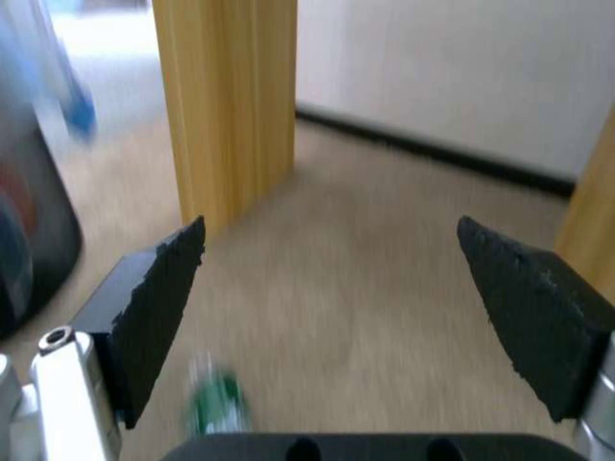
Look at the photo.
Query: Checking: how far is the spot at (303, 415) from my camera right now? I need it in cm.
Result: Its depth is about 41.2 cm.
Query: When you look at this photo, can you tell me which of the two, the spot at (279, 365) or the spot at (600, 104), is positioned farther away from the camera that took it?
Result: The more distant is the spot at (600, 104).
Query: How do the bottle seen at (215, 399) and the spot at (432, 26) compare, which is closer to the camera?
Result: The bottle seen at (215, 399) is in front.
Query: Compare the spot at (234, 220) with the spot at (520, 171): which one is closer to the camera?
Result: It looks like the spot at (234, 220) is nearer.
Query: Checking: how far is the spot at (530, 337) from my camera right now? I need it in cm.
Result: I'd estimate 8.9 cm.
